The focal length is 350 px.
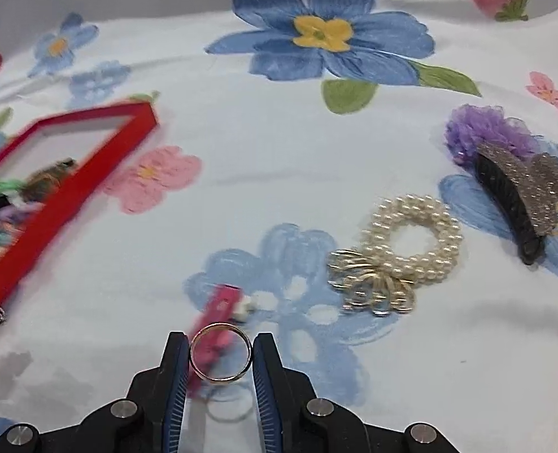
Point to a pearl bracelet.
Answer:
(414, 238)

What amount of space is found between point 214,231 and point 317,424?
155 mm

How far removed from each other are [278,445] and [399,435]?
0.030 metres

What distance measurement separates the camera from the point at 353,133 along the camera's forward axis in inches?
10.62

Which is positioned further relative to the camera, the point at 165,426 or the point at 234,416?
the point at 234,416

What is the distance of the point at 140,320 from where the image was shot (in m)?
0.172

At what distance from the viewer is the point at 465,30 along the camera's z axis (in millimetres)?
375

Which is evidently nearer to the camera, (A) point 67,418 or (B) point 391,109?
(A) point 67,418

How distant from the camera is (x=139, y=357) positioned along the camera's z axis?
6.15 inches

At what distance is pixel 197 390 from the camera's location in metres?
0.143

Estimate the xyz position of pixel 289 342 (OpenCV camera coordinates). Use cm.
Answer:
(0.6, 5.5, 16.1)

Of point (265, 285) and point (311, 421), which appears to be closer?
point (311, 421)

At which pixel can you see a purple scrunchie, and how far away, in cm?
[479, 131], 23.3 cm

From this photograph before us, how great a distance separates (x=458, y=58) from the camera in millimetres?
359

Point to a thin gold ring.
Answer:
[220,352]

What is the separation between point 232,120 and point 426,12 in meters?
0.340

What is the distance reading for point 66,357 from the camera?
155mm

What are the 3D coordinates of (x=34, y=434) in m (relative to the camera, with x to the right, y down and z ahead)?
(-0.055, 0.048, 0.055)

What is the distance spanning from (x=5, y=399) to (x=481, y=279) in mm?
276

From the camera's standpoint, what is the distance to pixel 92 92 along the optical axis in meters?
0.409
